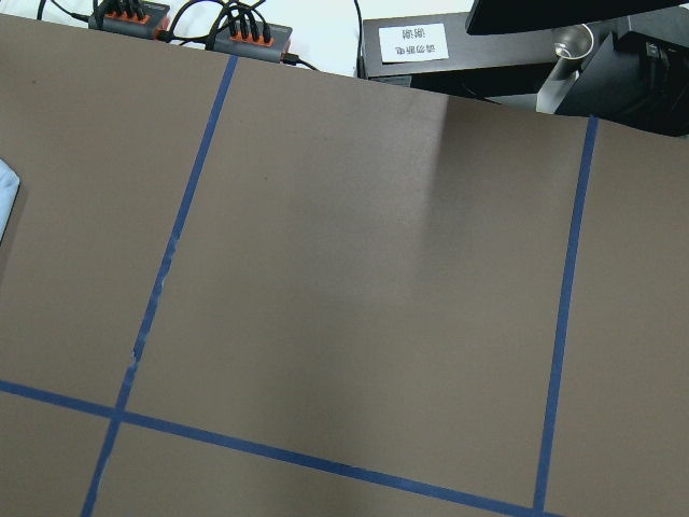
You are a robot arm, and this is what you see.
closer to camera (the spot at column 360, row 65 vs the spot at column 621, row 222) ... The spot at column 621, row 222.
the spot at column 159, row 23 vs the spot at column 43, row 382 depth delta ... 17.6 centimeters.
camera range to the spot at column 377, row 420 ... 47.2 centimeters.
